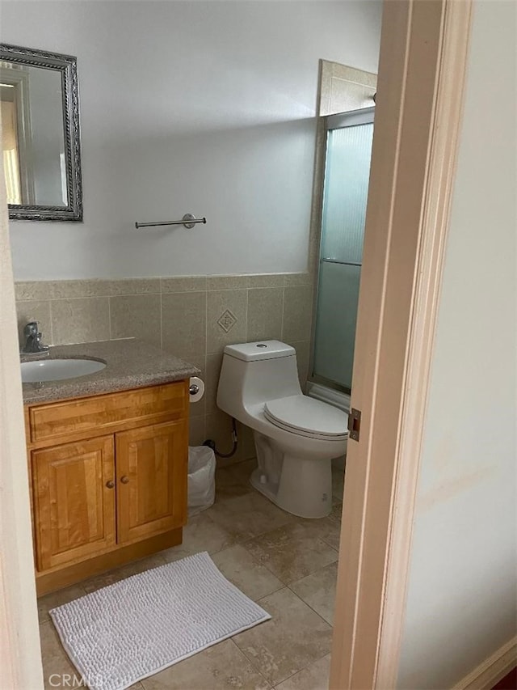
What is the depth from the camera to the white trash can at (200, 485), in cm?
248.6
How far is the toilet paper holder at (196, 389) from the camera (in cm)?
228.7
